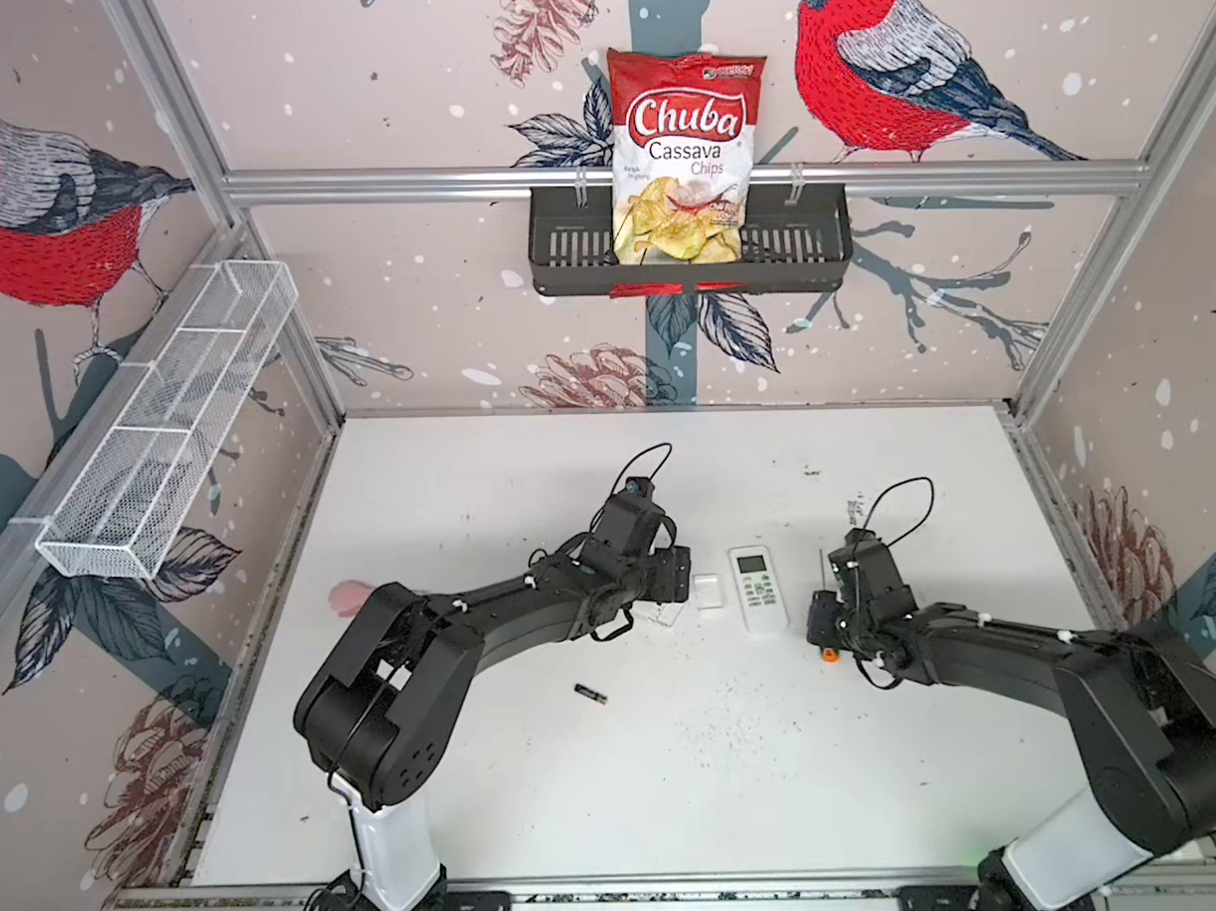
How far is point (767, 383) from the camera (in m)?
1.251
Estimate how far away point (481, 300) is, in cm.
112.5
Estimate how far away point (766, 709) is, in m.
0.900
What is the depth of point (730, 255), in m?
0.913
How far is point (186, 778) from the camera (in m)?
0.887
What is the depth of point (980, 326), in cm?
116.6
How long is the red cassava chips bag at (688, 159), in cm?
24.3
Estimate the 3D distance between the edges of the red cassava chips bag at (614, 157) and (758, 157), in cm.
17.2
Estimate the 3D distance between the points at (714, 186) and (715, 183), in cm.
0.4
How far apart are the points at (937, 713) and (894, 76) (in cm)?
78.6
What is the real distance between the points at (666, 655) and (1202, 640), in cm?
64.8
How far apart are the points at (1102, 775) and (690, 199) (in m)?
0.705
